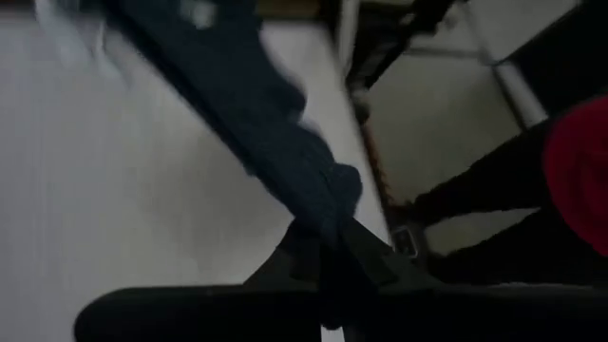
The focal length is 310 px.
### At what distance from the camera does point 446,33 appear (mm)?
2252 millimeters

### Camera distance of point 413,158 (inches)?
67.3 inches

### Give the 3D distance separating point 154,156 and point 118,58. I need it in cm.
16.3 centimeters

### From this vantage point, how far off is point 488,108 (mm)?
2086 millimeters

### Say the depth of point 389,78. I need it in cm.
187.8 centimeters

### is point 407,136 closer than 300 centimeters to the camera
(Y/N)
Y

